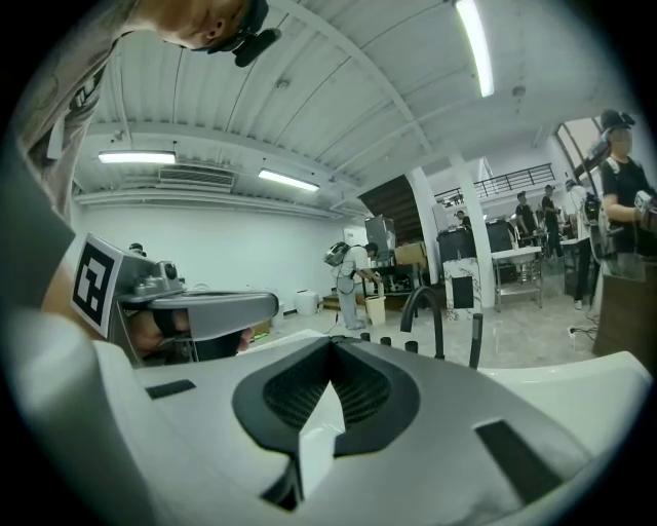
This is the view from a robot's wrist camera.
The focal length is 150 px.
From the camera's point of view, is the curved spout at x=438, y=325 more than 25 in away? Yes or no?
No.

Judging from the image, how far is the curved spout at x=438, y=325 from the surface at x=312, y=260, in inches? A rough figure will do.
154

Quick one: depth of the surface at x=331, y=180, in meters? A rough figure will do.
2.61

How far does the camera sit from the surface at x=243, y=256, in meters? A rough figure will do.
3.05

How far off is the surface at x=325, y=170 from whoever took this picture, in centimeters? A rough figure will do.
267

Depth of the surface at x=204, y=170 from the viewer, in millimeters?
1887

